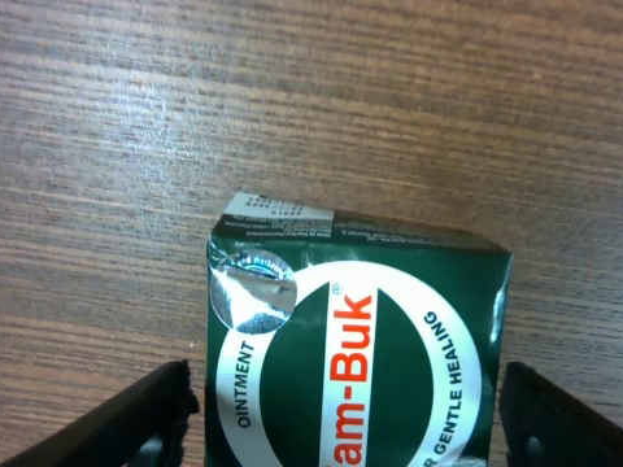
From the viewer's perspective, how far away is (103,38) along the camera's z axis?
0.365 ft

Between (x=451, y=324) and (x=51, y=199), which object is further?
(x=51, y=199)

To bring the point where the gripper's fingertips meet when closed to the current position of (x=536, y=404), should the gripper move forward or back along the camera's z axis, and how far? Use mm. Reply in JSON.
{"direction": "back", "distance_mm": 21}

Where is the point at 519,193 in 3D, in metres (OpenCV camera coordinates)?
(0.054, -0.010, 0.106)

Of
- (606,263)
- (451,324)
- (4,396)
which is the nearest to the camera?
(451,324)

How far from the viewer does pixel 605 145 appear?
102 mm

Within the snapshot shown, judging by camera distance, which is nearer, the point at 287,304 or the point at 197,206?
the point at 287,304

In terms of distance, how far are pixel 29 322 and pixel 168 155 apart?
0.062m

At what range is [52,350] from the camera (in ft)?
0.405

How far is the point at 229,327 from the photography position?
8.9 centimetres

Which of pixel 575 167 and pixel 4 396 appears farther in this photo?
pixel 4 396

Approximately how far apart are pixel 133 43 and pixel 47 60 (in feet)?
0.075

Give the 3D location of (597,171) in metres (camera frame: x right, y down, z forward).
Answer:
(0.074, -0.016, 0.103)

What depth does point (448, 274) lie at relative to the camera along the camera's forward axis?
84 millimetres

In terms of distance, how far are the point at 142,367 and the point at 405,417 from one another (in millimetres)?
75

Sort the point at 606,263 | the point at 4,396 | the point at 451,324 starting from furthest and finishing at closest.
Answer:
the point at 4,396
the point at 606,263
the point at 451,324

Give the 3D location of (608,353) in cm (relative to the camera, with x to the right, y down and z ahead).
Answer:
(8.2, 3.3, 10.9)

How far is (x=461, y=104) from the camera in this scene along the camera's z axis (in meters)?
0.104

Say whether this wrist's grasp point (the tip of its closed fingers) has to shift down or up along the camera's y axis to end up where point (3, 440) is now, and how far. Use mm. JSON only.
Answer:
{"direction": "down", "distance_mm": 26}

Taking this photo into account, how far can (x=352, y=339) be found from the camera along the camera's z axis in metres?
0.086

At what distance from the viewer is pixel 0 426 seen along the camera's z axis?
0.128 m

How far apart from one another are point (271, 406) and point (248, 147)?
0.207 feet

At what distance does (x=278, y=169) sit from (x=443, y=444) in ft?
0.248

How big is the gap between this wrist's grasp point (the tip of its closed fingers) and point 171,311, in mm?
53

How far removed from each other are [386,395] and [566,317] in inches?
2.33

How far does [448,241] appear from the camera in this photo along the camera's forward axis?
0.092 m

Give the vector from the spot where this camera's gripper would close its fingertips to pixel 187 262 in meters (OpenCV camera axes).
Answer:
(-0.041, -0.026, 0.022)
